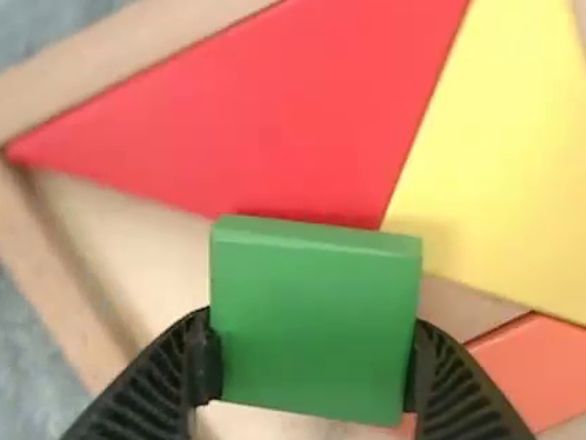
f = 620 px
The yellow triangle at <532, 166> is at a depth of 12 centimetres.
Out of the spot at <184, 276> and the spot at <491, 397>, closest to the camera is the spot at <491, 397>.
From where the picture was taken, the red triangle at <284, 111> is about 11 centimetres away.
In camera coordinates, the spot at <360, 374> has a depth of 11 centimetres.
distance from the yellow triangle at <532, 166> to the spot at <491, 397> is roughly 4 centimetres
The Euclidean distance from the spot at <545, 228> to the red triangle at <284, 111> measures 5 centimetres.
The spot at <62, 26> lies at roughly 12 centimetres from the camera.
